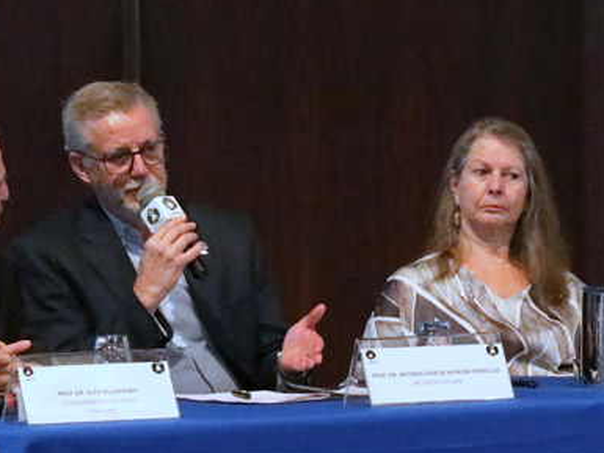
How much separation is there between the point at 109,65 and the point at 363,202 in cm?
88

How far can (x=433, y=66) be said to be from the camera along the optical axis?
11.2m

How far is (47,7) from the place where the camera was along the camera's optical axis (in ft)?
35.8

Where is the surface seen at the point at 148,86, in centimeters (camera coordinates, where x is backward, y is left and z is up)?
(-1101, 43, 39)

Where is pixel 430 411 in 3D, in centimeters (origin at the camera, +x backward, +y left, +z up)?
(-585, -19, -28)

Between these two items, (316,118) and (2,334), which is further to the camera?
(316,118)

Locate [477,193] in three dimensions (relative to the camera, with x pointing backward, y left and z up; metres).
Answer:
(-7.53, -0.34, 0.06)

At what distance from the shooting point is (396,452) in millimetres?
5766

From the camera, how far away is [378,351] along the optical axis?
5990 millimetres

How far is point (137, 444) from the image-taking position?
5.52 metres

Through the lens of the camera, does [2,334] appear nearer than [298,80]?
Yes

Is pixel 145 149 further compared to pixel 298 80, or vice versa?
pixel 298 80

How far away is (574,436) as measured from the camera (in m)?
5.93

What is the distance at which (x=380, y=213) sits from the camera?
11.3 meters

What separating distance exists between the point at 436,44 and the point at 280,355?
4368 mm

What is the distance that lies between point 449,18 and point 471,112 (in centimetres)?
28

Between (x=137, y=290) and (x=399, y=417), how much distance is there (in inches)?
47.5

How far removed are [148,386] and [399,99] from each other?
5.54m

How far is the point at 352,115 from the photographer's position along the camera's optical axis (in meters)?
11.2

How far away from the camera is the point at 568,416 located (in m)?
5.93

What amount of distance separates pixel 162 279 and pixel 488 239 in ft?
3.34
